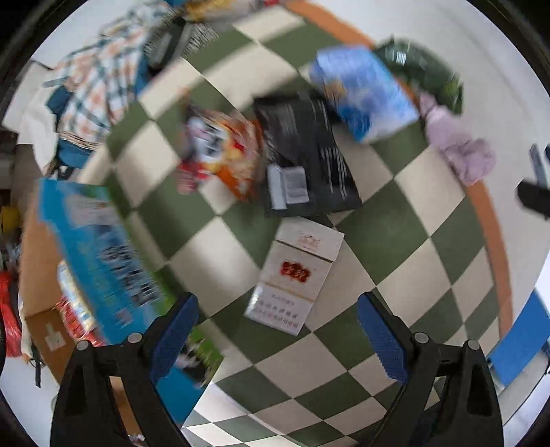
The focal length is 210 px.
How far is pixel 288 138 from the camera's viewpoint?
0.174 metres

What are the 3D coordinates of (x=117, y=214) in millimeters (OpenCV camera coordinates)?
(-190, -23, 200)

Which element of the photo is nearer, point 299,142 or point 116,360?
point 116,360

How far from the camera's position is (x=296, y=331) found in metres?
0.191

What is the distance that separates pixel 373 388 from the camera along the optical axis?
18.9 centimetres

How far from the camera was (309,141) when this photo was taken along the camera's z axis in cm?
17.3

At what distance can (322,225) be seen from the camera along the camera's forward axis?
18.2 cm

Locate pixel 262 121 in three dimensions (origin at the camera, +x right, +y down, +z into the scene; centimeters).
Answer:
(-1.3, -10.4, 17.6)

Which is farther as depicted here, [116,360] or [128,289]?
[128,289]

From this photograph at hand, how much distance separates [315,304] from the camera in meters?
0.188

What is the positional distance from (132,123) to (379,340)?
315 millimetres

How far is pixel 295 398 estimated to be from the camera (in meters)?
0.198

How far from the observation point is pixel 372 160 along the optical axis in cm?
17.5

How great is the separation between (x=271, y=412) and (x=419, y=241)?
27.1cm

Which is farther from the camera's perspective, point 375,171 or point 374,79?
point 375,171

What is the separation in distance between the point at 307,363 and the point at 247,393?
9.0 cm

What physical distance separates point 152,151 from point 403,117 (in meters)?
0.251

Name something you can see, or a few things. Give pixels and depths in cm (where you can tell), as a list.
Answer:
- black pouch [306,155]: 17.3 cm
- dark green pouch [423,72]
- green-and-cream checkered cloth [388,241]: 17.9 cm
- blue box [100,254]: 15.3 cm
- white carton [296,275]: 18.7 cm
- orange snack bag [223,151]
